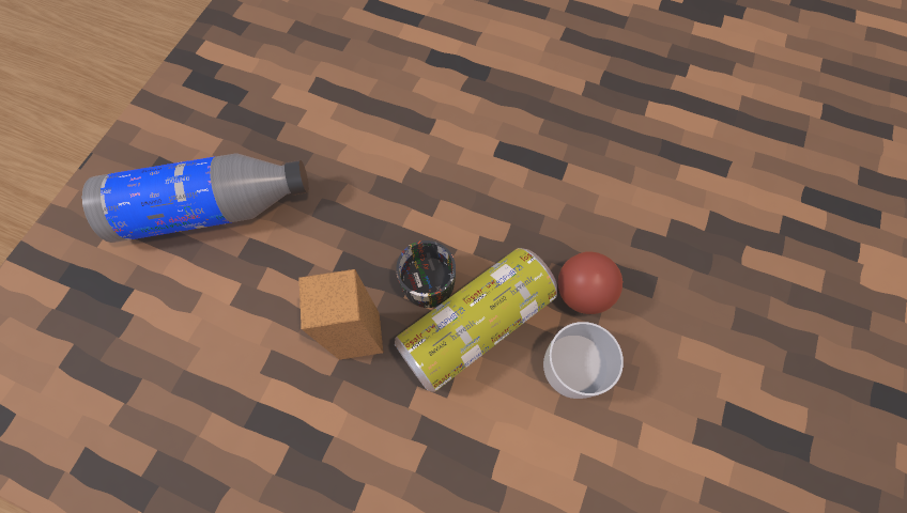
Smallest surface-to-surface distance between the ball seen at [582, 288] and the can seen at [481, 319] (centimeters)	0.3 cm
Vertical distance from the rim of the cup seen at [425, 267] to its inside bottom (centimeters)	3.2 cm
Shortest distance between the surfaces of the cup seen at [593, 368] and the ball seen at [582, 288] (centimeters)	1.2 cm
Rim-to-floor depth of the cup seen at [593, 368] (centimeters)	3.5 cm
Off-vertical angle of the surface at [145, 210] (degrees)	46 deg
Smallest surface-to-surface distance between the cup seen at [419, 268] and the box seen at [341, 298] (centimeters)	2.6 cm
